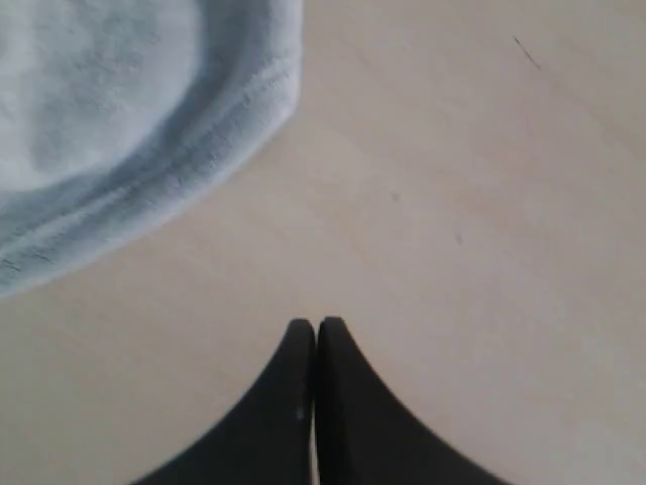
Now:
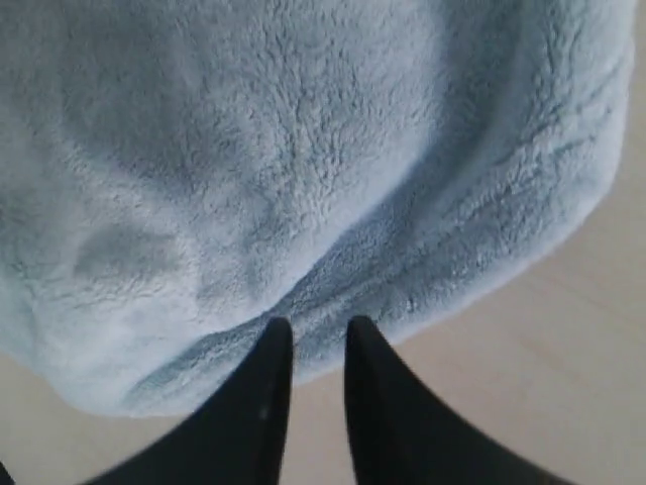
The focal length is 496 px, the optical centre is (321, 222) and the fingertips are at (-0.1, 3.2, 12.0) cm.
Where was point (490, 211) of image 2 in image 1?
[236, 110]
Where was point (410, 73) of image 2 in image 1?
[186, 27]
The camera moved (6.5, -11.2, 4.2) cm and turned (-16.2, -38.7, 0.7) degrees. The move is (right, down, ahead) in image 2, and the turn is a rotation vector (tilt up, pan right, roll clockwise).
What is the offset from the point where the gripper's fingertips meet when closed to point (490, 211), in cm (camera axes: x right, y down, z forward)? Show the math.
Match in image 1: (236, 110)
Lens distortion: small
Corrected for the turn = (236, 110) rotated by (16.2, 38.7, -0.7) degrees = (608, -87)
Parallax in y = -87 - 211 = -298 px
Pixels from centre = -87 - 222 = -309 px
Depth = (focal length * move down - pixels from centre * move ahead) / parallax = (496 * (-11.2) - (-309) * 4.2) / (-298) = (-5555.2 - (-1297.8)) / (-298) = -4257.4 / (-298) = 14.3 cm
Right of the camera = (x - centre x) * depth / focal length = (490 - 321) * 14.3 / 496 = 4.9 cm
Down from the camera = (y - centre y) * depth / focal length = (211 - 222) * 14.3 / 496 = -0.3 cm
Offset = (right, down, depth) - fingertips = (4.9, -0.3, 14.3) - (-0.1, 3.2, 12.0) = (5.0, -3.5, 2.3) cm
Is that point where the fingertips would close? no
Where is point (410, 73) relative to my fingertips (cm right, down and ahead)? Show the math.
Match in image 1: (186, 27)
Lens distortion: small
Corrected for the turn = (186, 27) rotated by (16.2, 38.7, -0.7) degrees = (542, -182)
Parallax in y = -182 - 73 = -255 px
Pixels from centre = -182 - 222 = -404 px
Depth = (focal length * move down - pixels from centre * move ahead) / parallax = (496 * (-11.2) - (-404) * 4.2) / (-255) = (-5555.2 - (-1696.8)) / (-255) = -3858.4 / (-255) = 15.1 cm
Right of the camera = (x - centre x) * depth / focal length = (410 - 321) * 15.1 / 496 = 2.7 cm
Down from the camera = (y - centre y) * depth / focal length = (73 - 222) * 15.1 / 496 = -4.5 cm
Offset = (right, down, depth) - fingertips = (2.7, -4.5, 15.1) - (-0.1, 3.2, 12.0) = (2.8, -7.7, 3.1) cm
Is that point where the fingertips would close? no
